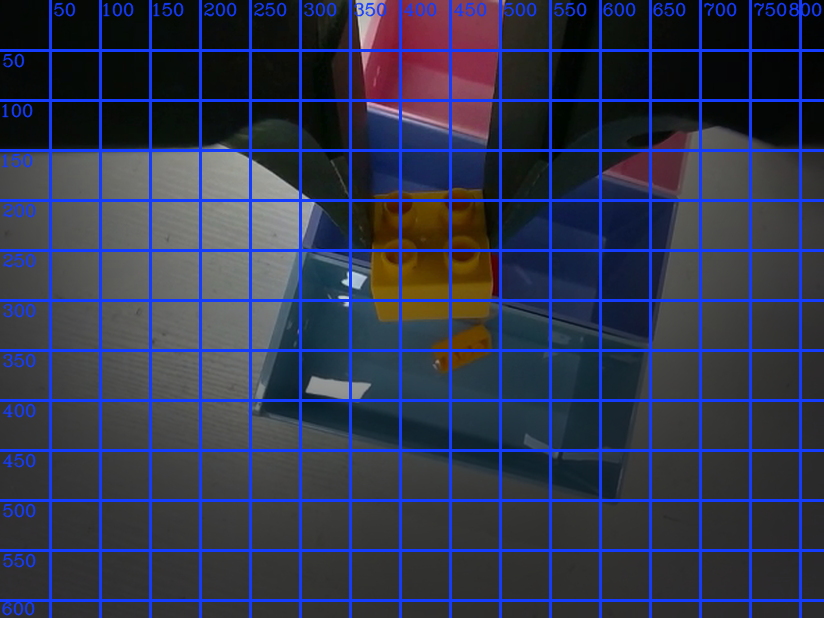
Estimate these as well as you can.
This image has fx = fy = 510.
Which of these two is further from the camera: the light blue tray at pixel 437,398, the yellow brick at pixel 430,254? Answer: the light blue tray
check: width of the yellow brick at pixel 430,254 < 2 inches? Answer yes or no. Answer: yes
